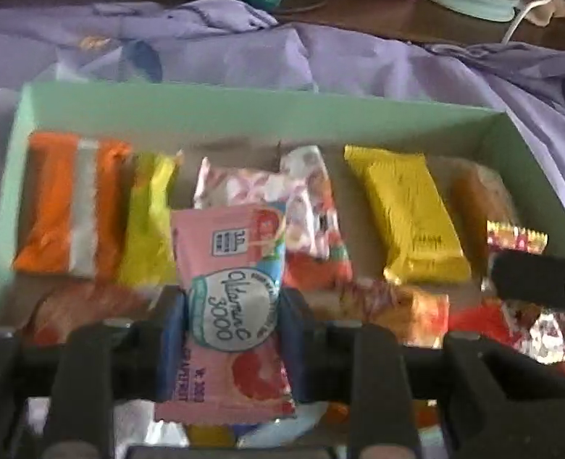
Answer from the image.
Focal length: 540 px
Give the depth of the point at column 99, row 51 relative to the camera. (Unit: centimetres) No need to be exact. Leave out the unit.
42
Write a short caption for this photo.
A gripper holding a pink packet over a box of snacks.
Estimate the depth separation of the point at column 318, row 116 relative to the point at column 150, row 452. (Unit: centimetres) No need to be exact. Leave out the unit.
32
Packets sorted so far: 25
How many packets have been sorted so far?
25 packets
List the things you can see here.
A black gripper, a pink packet, a pale green box, assorted wrapped snacks and a wrinkled purple cloth.
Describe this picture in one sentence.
A black gripper holds a pink packet above an open pale green box of assorted wrapped snacks, which sits on a purple cloth.
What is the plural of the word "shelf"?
Shelves
